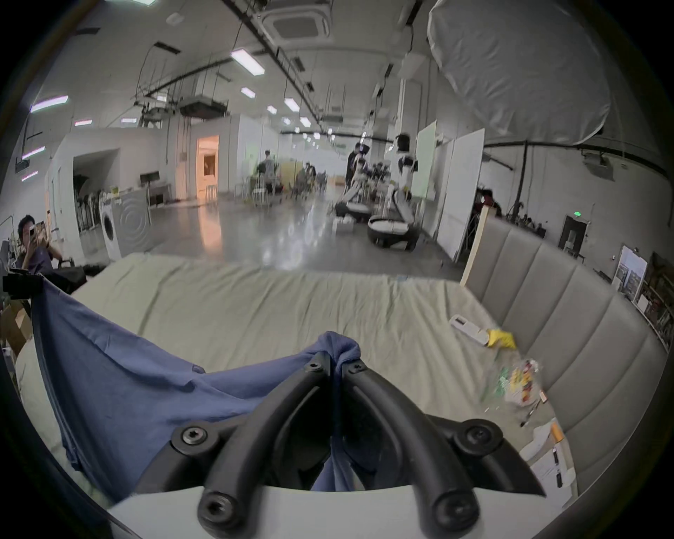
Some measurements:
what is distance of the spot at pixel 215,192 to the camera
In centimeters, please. It's 564.9 cm away.
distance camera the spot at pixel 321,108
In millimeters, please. Around 5629 mm.
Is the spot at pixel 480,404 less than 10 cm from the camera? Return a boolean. false
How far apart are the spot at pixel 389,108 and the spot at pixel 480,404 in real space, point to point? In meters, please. Roughly 7.658 m in a straight line.
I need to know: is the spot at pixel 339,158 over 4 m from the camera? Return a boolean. true
